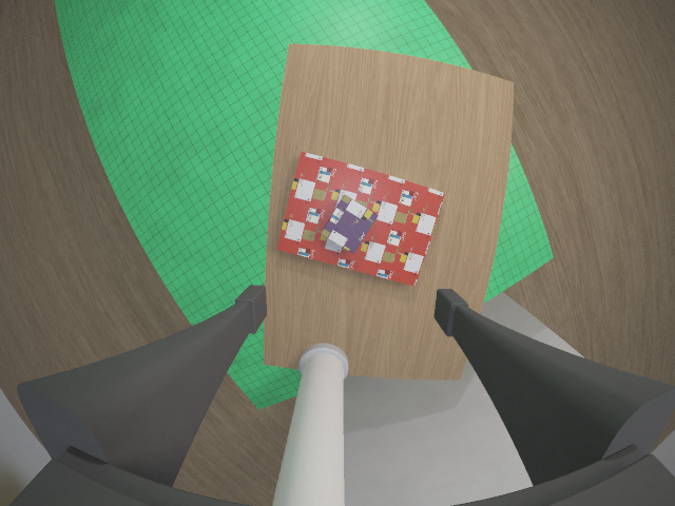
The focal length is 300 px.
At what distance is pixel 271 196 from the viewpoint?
1.555 ft

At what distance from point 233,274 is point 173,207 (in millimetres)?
163

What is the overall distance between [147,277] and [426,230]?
1.39 m

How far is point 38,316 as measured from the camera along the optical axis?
1.42 m

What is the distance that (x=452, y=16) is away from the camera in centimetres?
100.0

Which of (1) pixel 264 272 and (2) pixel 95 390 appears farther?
(1) pixel 264 272

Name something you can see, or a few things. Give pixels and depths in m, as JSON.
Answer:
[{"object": "box", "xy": [349, 224], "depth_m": 0.435}, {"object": "book", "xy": [379, 193], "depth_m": 0.448}]

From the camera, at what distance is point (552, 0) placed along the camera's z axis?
3.016 feet

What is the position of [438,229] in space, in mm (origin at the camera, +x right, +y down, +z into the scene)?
(165, -39, 479)

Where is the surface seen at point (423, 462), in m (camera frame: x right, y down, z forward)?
(0.185, 0.450, 0.531)

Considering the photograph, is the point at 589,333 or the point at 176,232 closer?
the point at 176,232

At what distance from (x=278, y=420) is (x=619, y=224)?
7.232ft

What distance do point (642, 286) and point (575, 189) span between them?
3.207ft

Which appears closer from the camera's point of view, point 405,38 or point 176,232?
point 405,38

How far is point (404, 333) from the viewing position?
0.52 m

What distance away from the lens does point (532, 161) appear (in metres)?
1.14

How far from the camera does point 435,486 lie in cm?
45.7

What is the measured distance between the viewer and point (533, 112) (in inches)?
42.80
